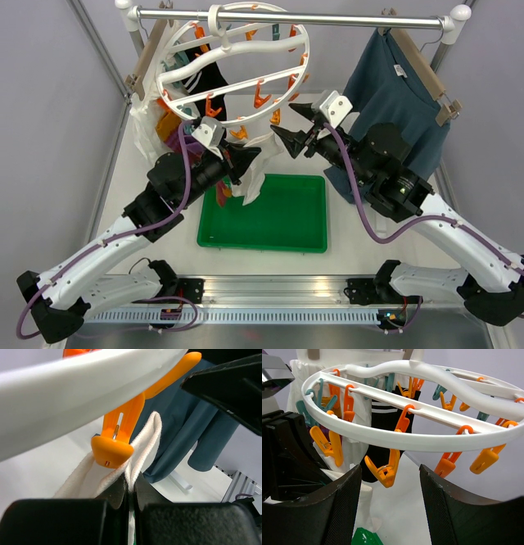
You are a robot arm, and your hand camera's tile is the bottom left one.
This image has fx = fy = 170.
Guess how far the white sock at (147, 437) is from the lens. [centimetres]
13.8 cm

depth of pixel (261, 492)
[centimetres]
68.8 cm

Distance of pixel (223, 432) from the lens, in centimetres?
40.7 cm

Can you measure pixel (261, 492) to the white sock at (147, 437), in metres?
0.790 m

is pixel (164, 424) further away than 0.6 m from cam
no

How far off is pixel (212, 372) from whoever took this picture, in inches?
4.0 in

